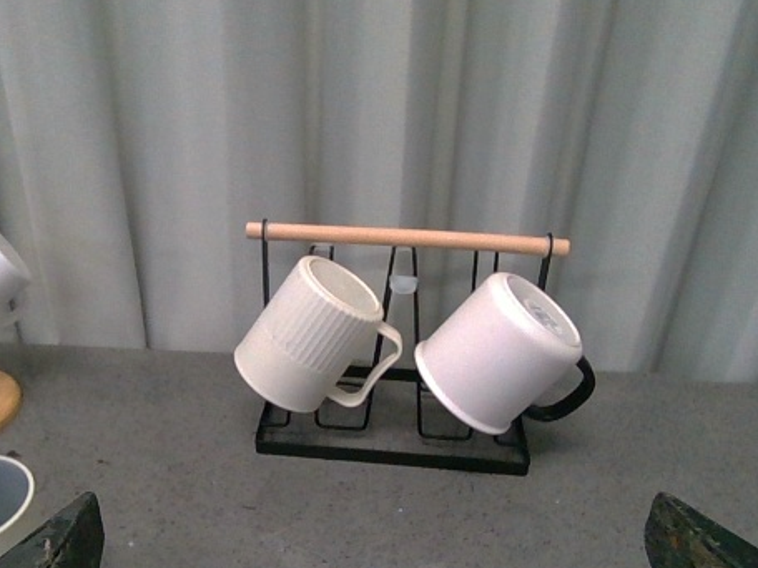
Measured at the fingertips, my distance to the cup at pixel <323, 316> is 14.7 inches.
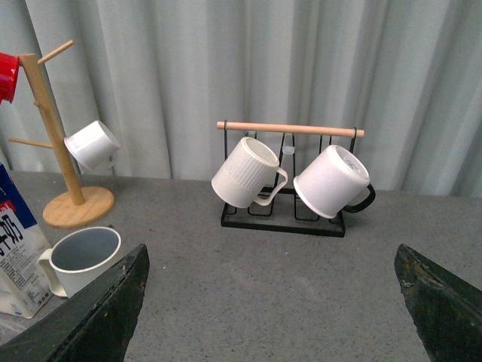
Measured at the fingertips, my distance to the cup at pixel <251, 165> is 14.7 inches.
